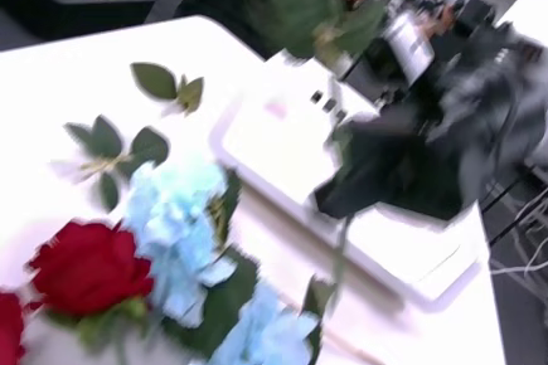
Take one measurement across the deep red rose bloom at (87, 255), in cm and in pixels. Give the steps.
Real span: about 6.1 cm
Edges: (80, 223), (100, 311)
Span in the image = sqrt((100 - 80)^2 + (311 - 223)^2) = 90 px
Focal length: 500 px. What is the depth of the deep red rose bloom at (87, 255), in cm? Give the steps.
Distance from the camera = focal length * real span / span in the image = 500 * 6.1 / 90 = 33.9 cm
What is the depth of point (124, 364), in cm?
35.2
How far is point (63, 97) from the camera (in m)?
0.537
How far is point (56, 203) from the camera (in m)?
0.424
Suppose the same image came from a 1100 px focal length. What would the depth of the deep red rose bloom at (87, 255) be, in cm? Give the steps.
Distance from the camera = focal length * real span / span in the image = 1100 * 6.1 / 90 = 74.6 cm
